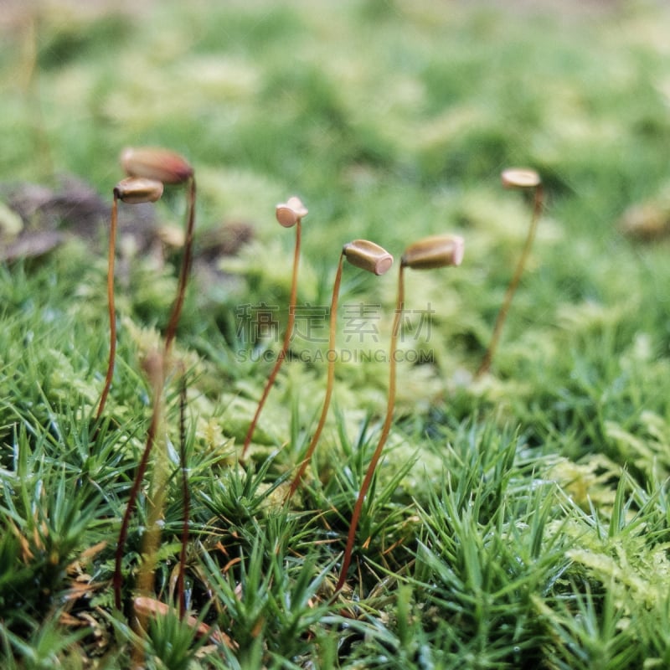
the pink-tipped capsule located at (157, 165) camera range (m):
0.08
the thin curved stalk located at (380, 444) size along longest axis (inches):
1
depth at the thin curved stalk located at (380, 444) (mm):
77
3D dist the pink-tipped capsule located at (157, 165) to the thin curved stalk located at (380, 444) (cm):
3
